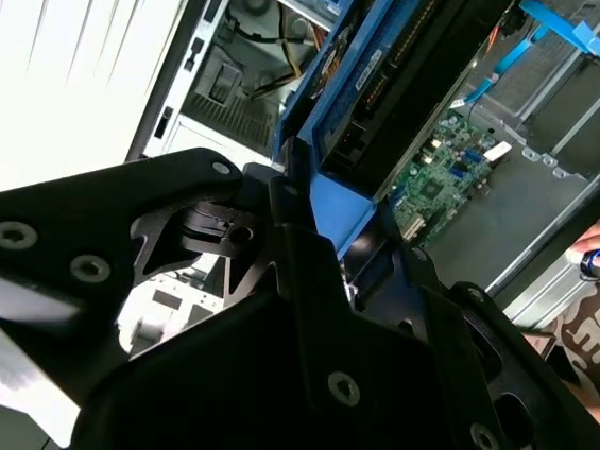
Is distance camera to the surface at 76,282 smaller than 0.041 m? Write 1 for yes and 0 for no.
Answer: 0
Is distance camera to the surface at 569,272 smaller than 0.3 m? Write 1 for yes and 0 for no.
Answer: 0
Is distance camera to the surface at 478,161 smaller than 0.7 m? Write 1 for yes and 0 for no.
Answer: 1
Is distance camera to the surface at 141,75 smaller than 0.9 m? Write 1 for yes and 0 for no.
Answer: 1
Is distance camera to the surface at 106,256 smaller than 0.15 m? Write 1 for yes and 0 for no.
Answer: 1
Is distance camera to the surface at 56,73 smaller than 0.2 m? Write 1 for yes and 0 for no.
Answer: 0
